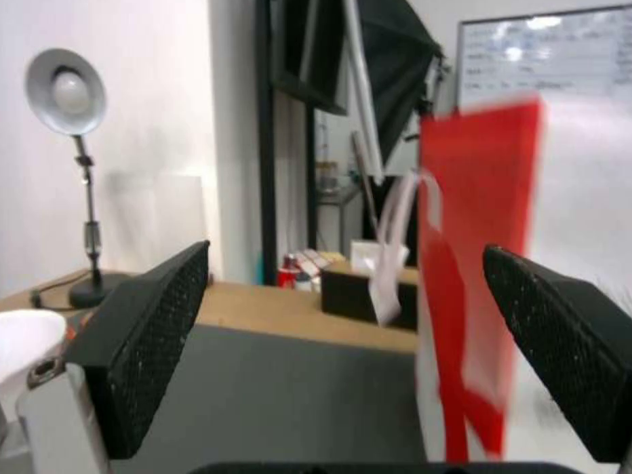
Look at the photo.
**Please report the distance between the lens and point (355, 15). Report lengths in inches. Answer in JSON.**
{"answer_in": 41.2}

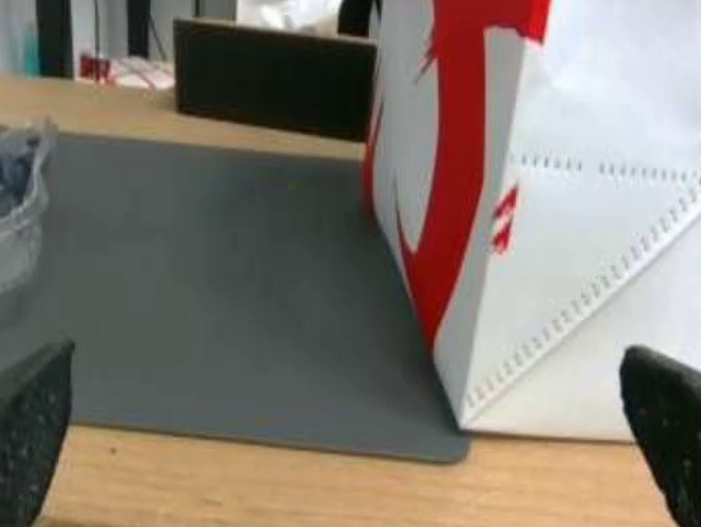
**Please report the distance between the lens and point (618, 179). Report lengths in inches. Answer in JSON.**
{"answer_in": 11.0}

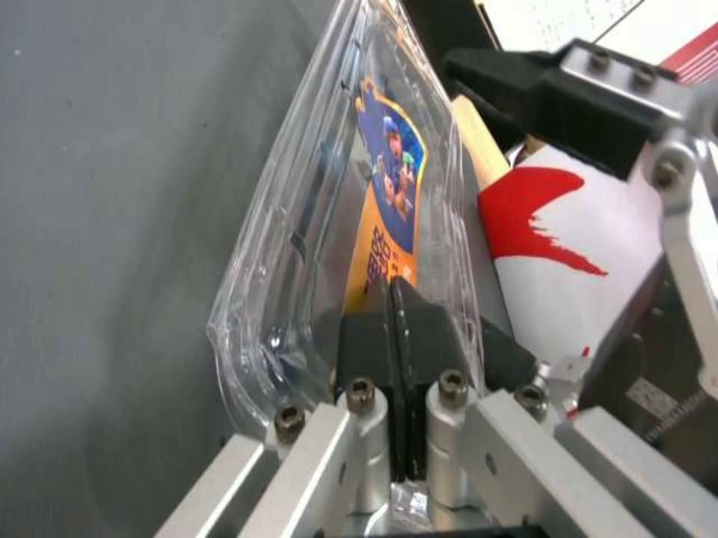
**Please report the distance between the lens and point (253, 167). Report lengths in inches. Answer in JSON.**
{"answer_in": 5.8}

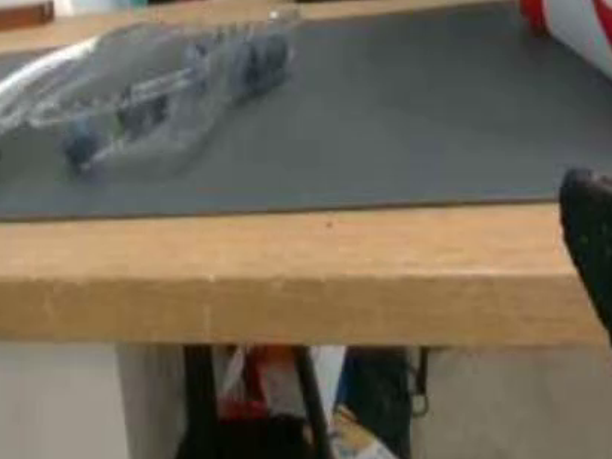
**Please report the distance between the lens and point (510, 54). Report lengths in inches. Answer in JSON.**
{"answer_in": 19.7}

